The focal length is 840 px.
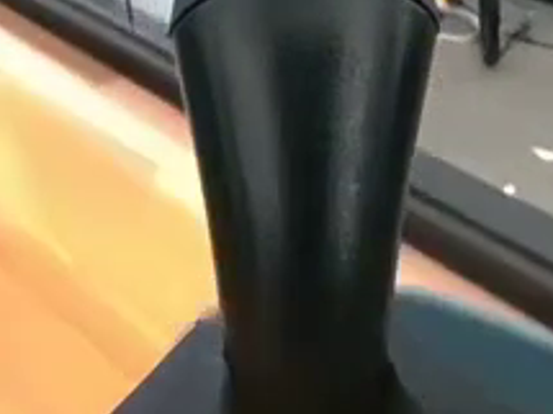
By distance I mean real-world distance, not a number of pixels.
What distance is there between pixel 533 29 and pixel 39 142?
215.1 centimetres

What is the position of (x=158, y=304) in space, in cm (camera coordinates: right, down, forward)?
(-4.5, 3.7, 31.2)

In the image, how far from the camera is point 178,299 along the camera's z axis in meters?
0.305

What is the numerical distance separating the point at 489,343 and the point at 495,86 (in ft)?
6.514

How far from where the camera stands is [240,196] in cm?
8.5

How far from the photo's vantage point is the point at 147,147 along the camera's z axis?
0.411 meters

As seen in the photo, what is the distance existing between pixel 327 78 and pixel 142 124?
35.4 centimetres

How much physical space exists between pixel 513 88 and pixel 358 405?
2074 mm

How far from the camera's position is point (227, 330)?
0.292ft

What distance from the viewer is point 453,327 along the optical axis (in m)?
0.168

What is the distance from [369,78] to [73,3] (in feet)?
1.457

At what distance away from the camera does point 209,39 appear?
82 millimetres

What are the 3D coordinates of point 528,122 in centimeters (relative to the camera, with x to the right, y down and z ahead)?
(57.9, -19.6, 196.0)

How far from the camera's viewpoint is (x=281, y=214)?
0.274ft

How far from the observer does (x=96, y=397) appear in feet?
0.969

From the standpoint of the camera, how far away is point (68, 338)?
31.5 centimetres

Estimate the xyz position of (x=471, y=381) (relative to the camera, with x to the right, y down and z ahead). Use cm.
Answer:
(2.0, 1.8, 8.6)
